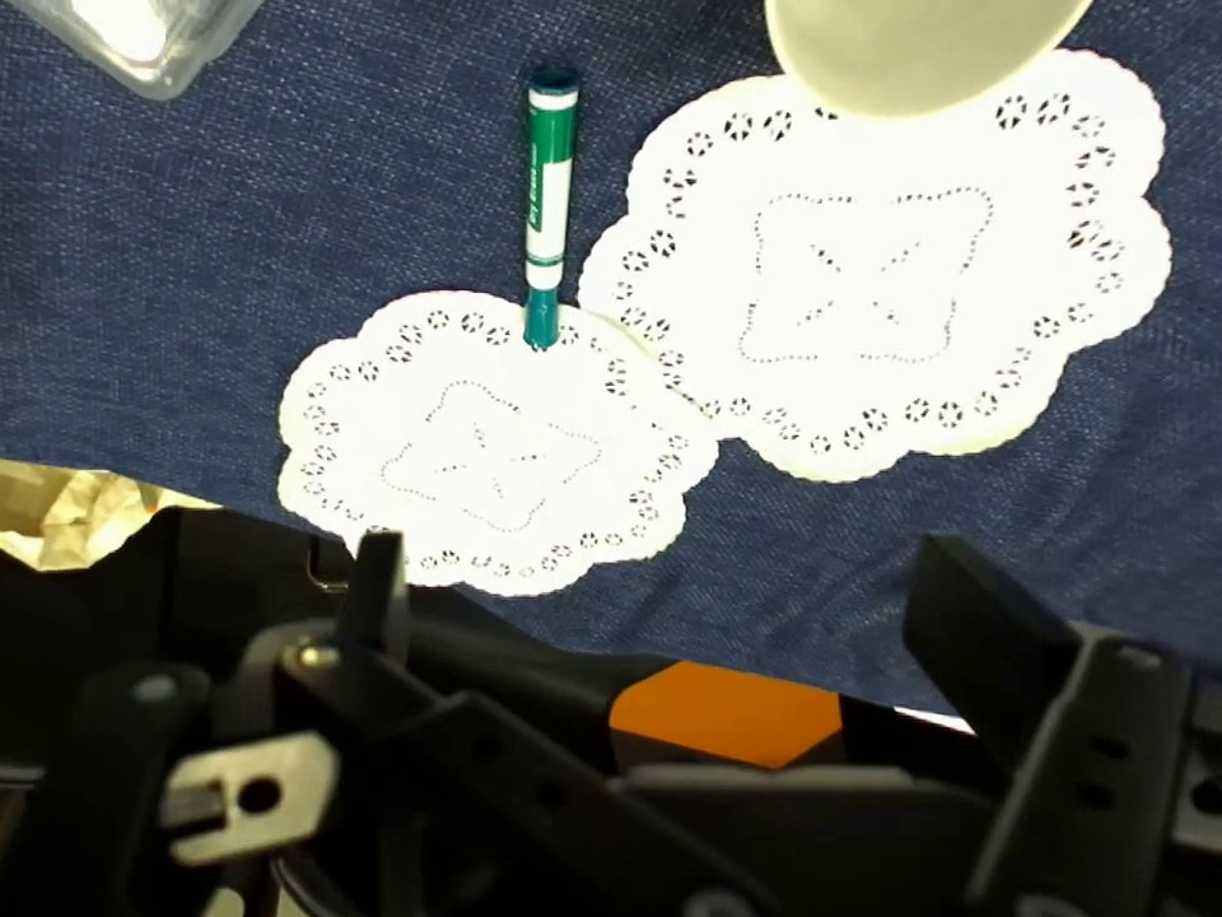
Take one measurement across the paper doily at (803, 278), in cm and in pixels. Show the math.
Actual size ≈ 26.2 cm
Edge pixels: (579, 298), (1169, 247)
Size in the image = √((1169 − 579)² + (298 − 247)²) = 592 px
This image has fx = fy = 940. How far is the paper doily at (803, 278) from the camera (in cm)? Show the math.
Depth = focal length × actual size ÷ size in the image = 940 × 26.2 ÷ 592 = 41.6 cm
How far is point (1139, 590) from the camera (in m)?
0.61
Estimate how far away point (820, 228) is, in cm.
41.9
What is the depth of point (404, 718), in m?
0.10
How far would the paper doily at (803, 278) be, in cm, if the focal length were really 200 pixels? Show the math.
Depth = focal length × actual size ÷ size in the image = 200 × 26.2 ÷ 592 = 8.9 cm
